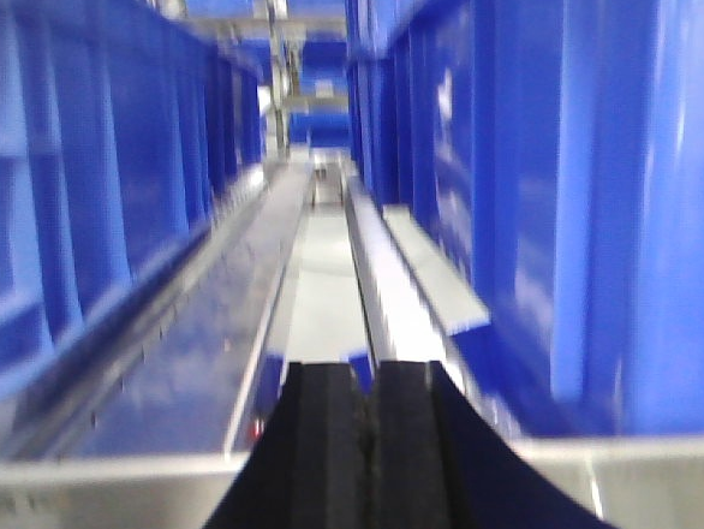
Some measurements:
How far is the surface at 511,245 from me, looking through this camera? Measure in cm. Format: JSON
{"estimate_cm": 24.4}

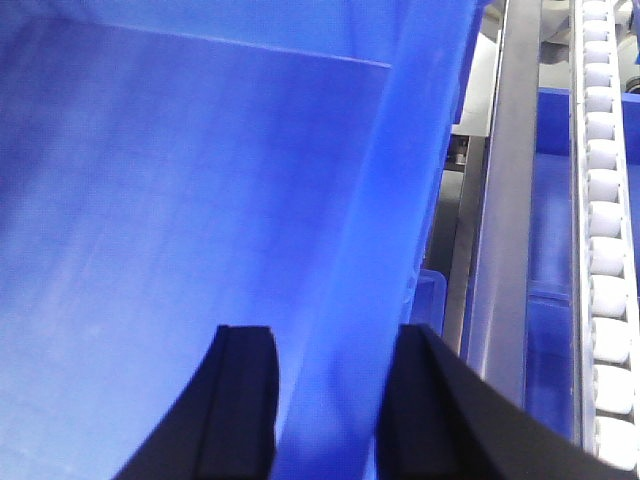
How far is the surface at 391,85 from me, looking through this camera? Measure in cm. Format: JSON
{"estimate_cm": 16.5}

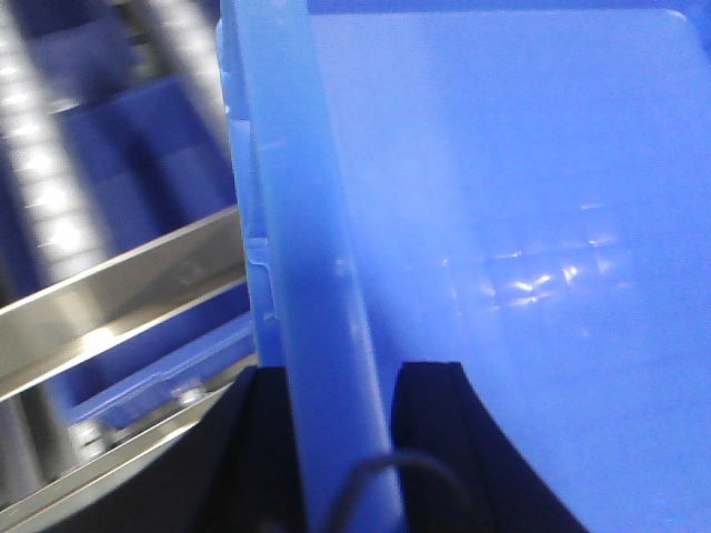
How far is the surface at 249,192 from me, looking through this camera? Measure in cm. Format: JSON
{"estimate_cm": 18.9}

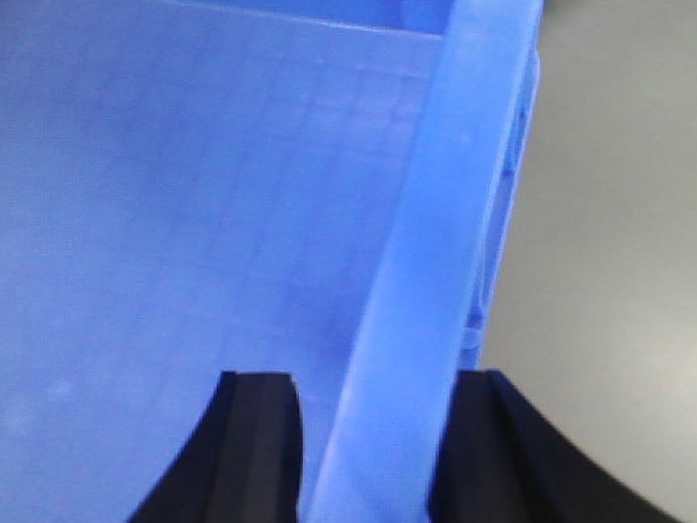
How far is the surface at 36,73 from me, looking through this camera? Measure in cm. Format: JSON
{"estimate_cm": 33.4}

